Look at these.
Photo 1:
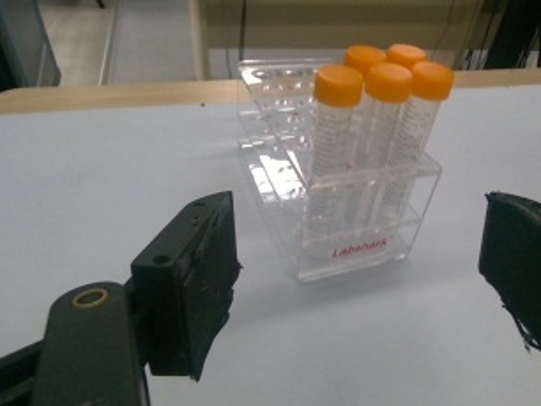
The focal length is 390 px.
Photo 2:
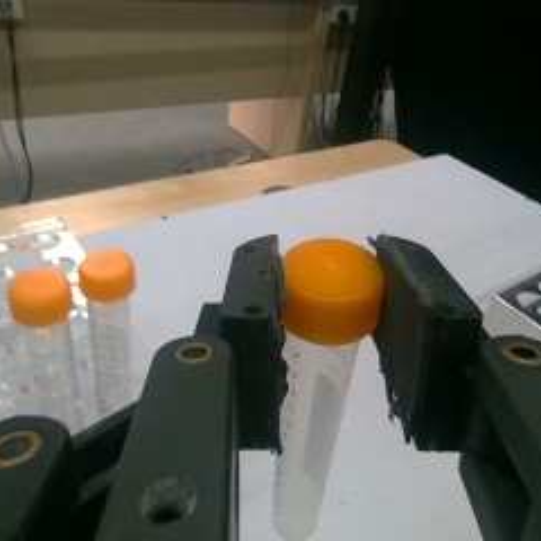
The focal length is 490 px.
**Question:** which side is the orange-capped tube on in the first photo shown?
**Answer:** Right.

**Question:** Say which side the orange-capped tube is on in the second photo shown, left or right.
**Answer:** Left.

